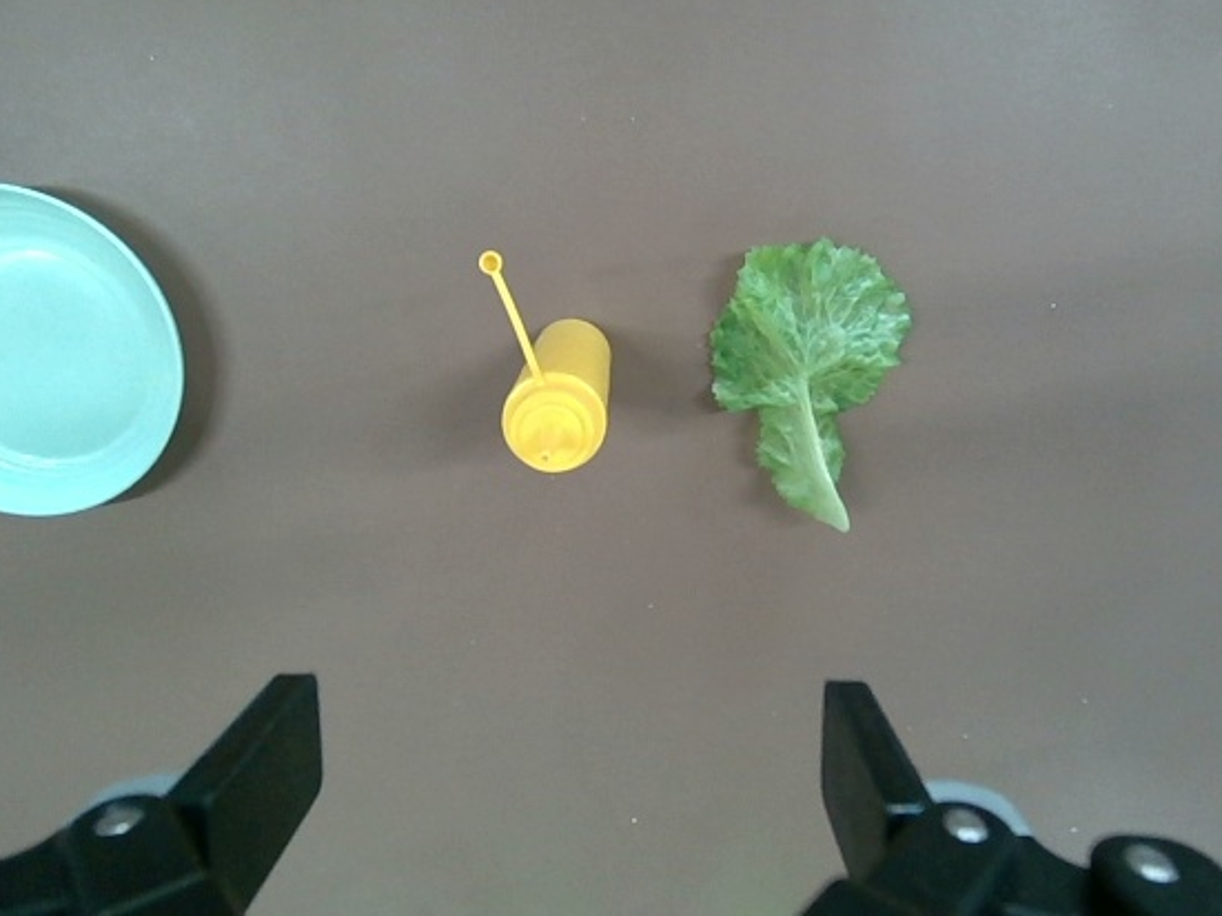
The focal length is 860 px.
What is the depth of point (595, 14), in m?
0.48
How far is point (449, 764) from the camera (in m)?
0.60
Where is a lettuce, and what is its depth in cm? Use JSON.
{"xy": [815, 322], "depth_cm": 50.5}
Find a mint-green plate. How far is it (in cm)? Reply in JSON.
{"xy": [49, 344], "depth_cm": 51.4}
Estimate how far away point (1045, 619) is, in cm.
57.5
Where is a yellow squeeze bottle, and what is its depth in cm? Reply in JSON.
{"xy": [553, 415], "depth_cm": 37.5}
